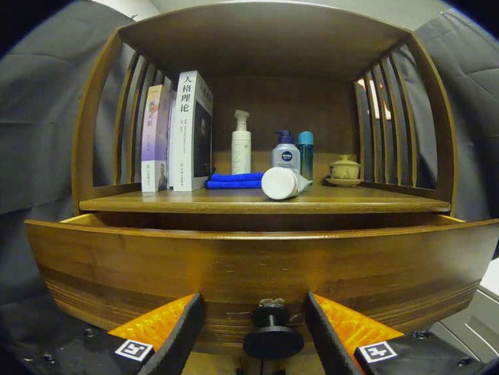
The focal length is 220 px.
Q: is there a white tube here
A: Yes
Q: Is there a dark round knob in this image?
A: Yes
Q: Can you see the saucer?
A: Yes
